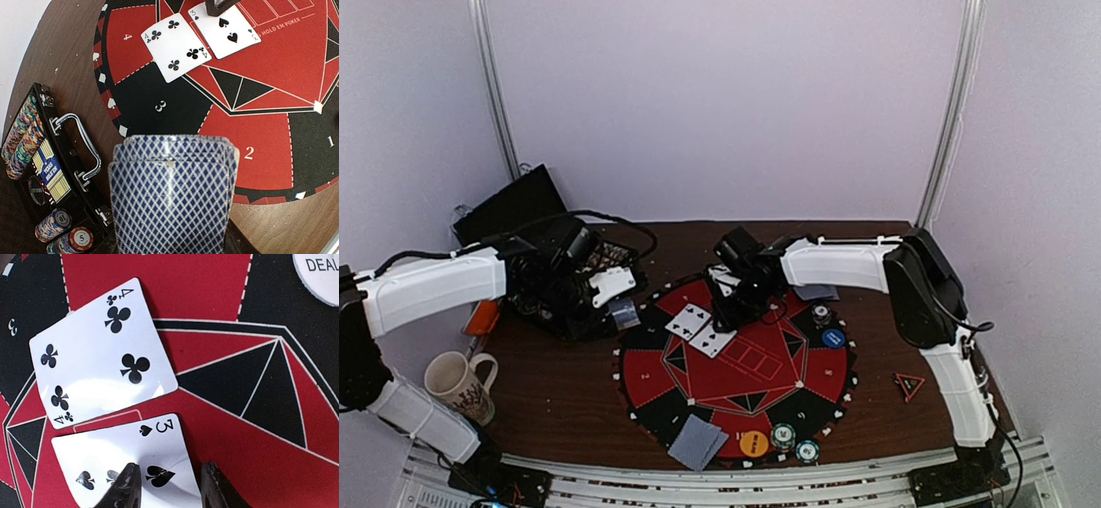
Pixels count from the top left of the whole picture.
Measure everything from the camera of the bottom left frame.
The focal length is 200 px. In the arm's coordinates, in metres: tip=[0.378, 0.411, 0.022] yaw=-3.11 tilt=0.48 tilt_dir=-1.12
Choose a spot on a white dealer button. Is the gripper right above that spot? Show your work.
White dealer button: pixel (325, 265)
Going straight down, the gripper lands at: (170, 471)
Error right in the image ≈ 0.086 m
Error up in the image ≈ 0.103 m
Image right, in the arm's axes = (cos(yaw), sin(yaw)) = (cos(-3.11), sin(-3.11)) = (-1.000, -0.032)
Image up, in the arm's axes = (-sin(yaw), cos(yaw)) = (0.032, -1.000)
Move = error right × image right + error up × image up = 0.086 × (-1.000, -0.032) + 0.103 × (0.032, -1.000) = (-0.083, -0.106) m
Target = tip + move = (0.378, 0.411) + (-0.083, -0.106) = (0.295, 0.305) m
Distance to move = √((-0.083)² + (-0.106)²) = 0.135 m
Lined up (within 0.02 m)? 0.135 ≥ 0.02, so no
